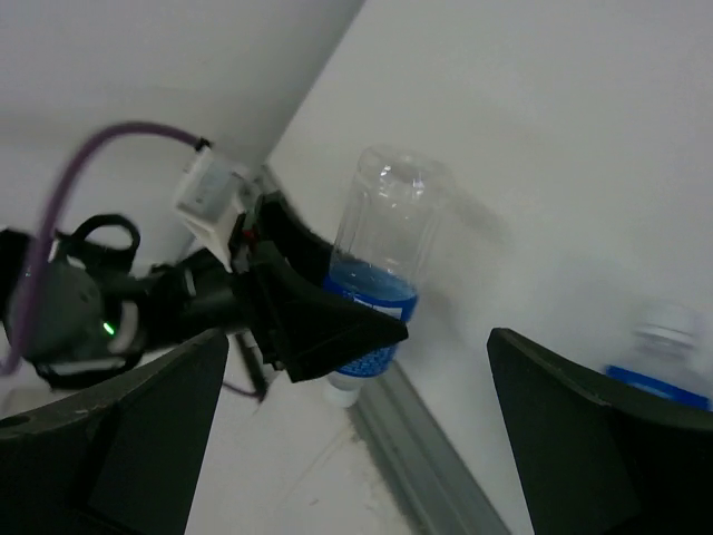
farther from camera: pixel (318, 340) or pixel (80, 71)? Tell me briefly.
Pixel (80, 71) is more distant.
depth check: pixel (242, 203) beyond pixel (510, 262)? (yes/no)
no
Is pixel (46, 347) at a shallower depth than pixel (490, 272)? (yes/no)
yes
Distance from pixel (318, 340) to pixel (242, 203)? Tell me briefly.
Looks like 10.0 centimeters.
In the actual world, pixel (80, 71) is how far from pixel (510, 262)? Tell me briefly.
My estimate is 68.5 centimeters.
What's the camera depth reading for pixel (82, 341)? Tell me briefly.
Approximately 23.2 centimeters.
